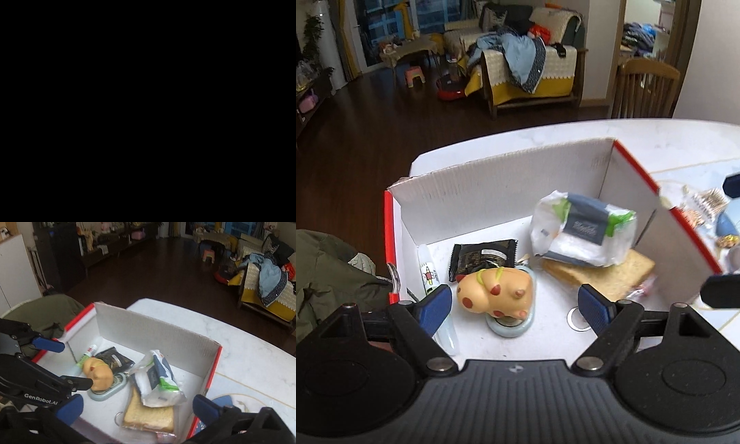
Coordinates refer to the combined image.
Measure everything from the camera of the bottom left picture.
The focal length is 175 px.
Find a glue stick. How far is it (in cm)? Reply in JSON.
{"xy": [89, 352], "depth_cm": 39.0}
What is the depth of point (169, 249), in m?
2.981
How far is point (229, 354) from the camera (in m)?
0.399
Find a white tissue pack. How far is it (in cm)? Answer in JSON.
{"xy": [159, 383], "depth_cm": 26.2}
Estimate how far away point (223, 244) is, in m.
2.318
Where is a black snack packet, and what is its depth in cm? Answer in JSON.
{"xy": [117, 359], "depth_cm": 35.7}
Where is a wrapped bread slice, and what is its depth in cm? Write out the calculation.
Location: (149, 413)
Edge pixels: (128, 406), (174, 416)
Span in the image = sqrt((174 - 128)^2 + (416 - 406)^2) = 47 px
Physical span: about 7.8 cm
Depth = focal length * physical span / span in the image = 175 * 7.8 / 47 = 29.0 cm
